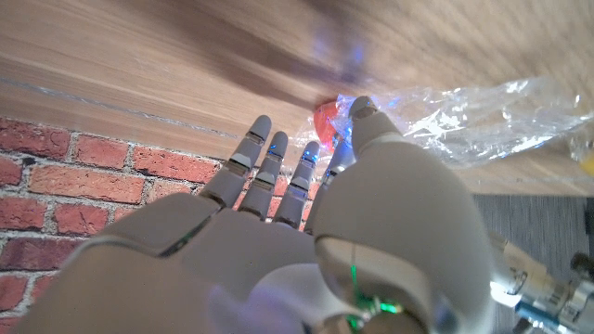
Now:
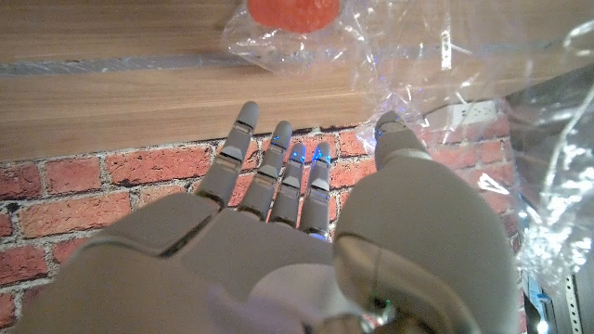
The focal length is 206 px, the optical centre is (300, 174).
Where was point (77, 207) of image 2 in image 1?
[94, 179]
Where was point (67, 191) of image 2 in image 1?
[90, 163]
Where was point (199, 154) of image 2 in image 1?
[209, 167]
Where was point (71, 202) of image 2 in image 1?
[90, 173]
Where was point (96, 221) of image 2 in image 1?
[108, 194]
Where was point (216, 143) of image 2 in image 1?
[224, 163]
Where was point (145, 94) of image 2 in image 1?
[225, 141]
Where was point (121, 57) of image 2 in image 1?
[239, 135]
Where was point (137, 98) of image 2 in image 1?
[217, 141]
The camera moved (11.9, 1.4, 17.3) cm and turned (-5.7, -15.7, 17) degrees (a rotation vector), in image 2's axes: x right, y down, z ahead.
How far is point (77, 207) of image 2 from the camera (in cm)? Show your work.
Match in image 1: (94, 179)
Lens distortion: small
With the camera's turn undone = (94, 179) rotated by (5.7, 15.7, -17) degrees = (190, 201)
Disparity in x = 190 − 77 = 113 px
Pixels from centre = 190 − 300 = -110 px
Depth = (focal length × move right − pixels from centre × move ahead) ÷ disparity = (206 × 11.9 − (-110) × 17.3) ÷ 113 = (2451.4 − (-1903)) ÷ 113 = 4354.4 ÷ 113 = 38.5 cm
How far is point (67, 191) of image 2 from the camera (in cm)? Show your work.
Match in image 1: (90, 163)
Lens distortion: small
With the camera's turn undone = (90, 163) rotated by (5.7, 15.7, -17) degrees = (184, 189)
Disparity in x = 184 − 67 = 117 px
Pixels from centre = 184 − 300 = -116 px
Depth = (focal length × move right − pixels from centre × move ahead) ÷ disparity = (206 × 11.9 − (-116) × 17.3) ÷ 117 = (2451.4 − (-2006.8)) ÷ 117 = 4458.2 ÷ 117 = 38.1 cm
